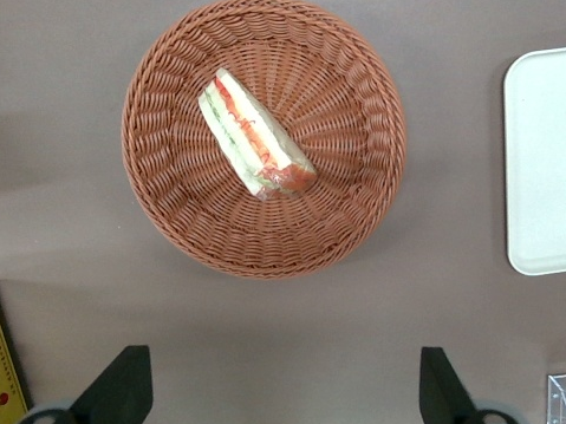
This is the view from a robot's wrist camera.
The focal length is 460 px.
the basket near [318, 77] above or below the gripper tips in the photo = above
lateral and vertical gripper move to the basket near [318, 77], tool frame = 0.9 cm to the right and 13.5 cm up
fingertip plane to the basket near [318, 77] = 35.6 cm
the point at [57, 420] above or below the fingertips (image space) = below
